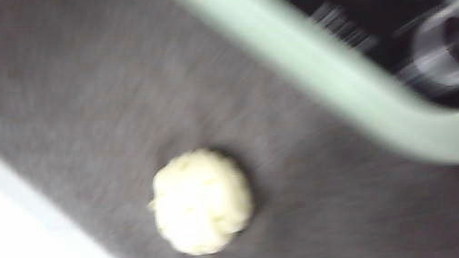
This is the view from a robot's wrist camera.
Quick check: width of the bun at <200, 201>?
Options: 55mm | 114mm | 79mm
-> 55mm
Camera-wise, the bun at <200, 201> or the table at <74, 97>, which is closer?
Options: the bun | the table
-> the bun
